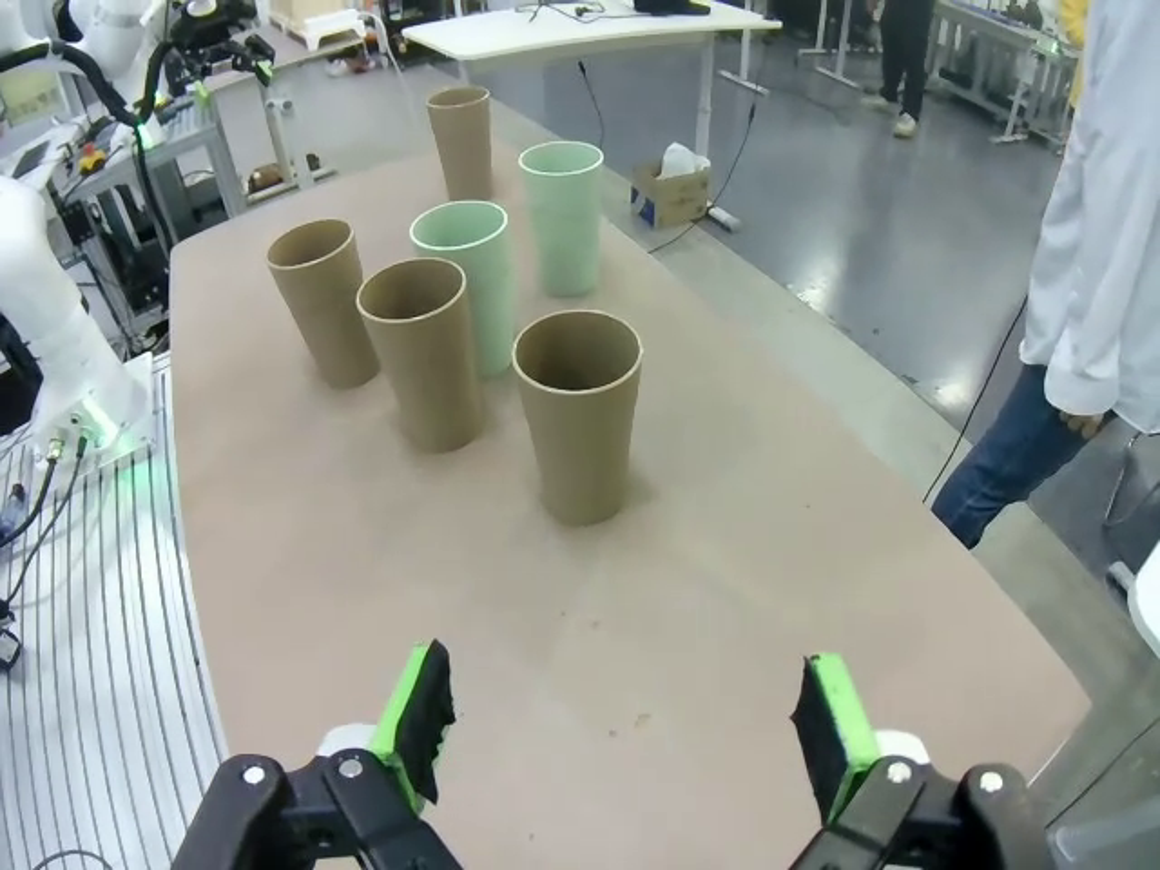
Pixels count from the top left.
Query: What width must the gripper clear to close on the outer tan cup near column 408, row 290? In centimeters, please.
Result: around 7.5 cm
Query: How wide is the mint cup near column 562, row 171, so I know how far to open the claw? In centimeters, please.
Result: around 7.2 cm
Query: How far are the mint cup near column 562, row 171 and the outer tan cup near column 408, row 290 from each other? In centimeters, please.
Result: around 25.7 cm
